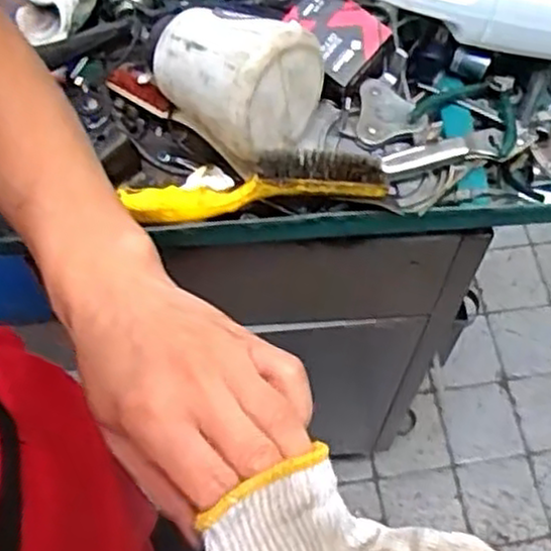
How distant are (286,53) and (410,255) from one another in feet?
0.793

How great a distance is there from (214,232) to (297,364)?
0.330m

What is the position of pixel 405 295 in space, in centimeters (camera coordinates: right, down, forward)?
(14.3, 2.1, 83.3)

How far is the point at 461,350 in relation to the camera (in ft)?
5.420

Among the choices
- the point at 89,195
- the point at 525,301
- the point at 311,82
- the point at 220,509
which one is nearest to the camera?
the point at 220,509

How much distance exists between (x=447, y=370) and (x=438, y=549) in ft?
4.309

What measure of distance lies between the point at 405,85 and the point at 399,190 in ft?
0.409

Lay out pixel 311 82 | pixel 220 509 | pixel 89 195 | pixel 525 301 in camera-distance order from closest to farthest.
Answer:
pixel 220 509
pixel 89 195
pixel 311 82
pixel 525 301

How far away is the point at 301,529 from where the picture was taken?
0.346 meters

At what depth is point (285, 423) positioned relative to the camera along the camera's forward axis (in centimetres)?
36.2

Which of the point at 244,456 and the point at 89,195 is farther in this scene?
the point at 89,195

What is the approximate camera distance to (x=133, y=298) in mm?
401

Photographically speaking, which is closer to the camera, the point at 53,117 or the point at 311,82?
the point at 53,117

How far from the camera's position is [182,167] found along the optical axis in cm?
74.3

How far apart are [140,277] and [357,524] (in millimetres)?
169

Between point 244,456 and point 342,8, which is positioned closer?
point 244,456

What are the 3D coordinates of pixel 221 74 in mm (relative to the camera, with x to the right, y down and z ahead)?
(-45, -170, 636)

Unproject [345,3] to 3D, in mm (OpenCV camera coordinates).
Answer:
(68, -264, 726)

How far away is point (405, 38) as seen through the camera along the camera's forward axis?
32.05 inches

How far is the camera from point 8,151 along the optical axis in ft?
1.439

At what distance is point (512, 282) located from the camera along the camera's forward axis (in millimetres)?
1717

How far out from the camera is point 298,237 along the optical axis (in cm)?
70.6

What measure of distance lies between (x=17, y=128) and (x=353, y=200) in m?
0.317
